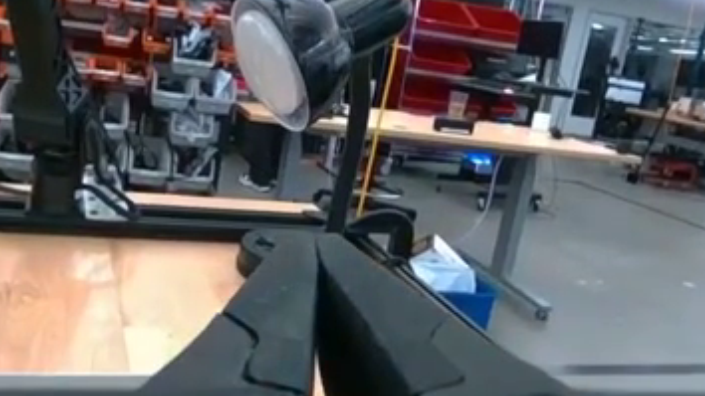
So how far away from us is pixel (606, 98) in this picture (m)? Answer in a sentence.
Answer: It's 5.85m away.
hey which is further back, pixel (186, 172) or pixel (216, 221)
Answer in a sentence.
Answer: Pixel (186, 172) is more distant.
How far is pixel (447, 249) from me, looking through this camera (m)? Answer in a sentence.
Answer: The camera is 2.66m from pixel (447, 249).
Please determine whether pixel (126, 100) is closer to the camera than pixel (606, 205). Write 1 for yes and 0 for no.
Answer: 1
Please tell me the depth of pixel (427, 140) as seen from the camera. (Unit: m) Tell me briefly.
Answer: Around 2.65m.
Pixel (216, 221) is how far from pixel (427, 140) (m)? Tell me briefly.
Answer: Approximately 1.94m.
